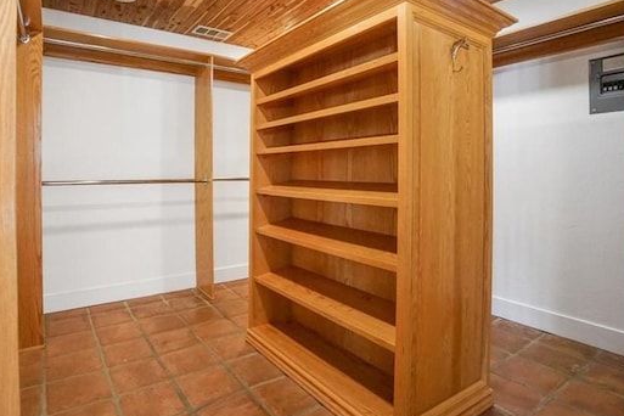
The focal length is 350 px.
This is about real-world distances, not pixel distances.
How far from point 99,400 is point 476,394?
1.80 meters

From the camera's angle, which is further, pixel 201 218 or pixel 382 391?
pixel 201 218

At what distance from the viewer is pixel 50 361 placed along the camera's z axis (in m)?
2.02

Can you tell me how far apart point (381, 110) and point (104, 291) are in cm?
265

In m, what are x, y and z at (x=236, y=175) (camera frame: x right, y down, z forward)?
(-0.79, -0.34, 3.59)

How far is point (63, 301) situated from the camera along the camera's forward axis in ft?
8.89

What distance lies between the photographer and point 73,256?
8.93 ft

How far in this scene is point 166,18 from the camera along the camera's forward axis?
110 inches

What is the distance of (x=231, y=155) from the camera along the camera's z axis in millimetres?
3544

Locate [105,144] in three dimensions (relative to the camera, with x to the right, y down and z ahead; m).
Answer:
(-1.73, -0.54, 2.80)

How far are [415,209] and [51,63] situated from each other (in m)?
2.88

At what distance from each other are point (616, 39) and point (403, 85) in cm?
180

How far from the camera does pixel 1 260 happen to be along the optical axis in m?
0.48

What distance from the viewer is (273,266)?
2357 millimetres

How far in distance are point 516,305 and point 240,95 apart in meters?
3.04

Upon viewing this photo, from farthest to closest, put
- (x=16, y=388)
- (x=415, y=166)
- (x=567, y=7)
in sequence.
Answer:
(x=567, y=7) > (x=415, y=166) > (x=16, y=388)

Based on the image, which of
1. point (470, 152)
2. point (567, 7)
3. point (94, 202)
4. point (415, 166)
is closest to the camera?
point (415, 166)

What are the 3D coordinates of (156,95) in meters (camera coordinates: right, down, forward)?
(-1.40, -1.01, 3.01)

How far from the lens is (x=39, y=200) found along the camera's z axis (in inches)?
82.7

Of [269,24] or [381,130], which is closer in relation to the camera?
[381,130]

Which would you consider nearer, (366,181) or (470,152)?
(470,152)

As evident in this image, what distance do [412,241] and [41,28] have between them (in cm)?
241

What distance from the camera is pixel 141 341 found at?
90.9 inches
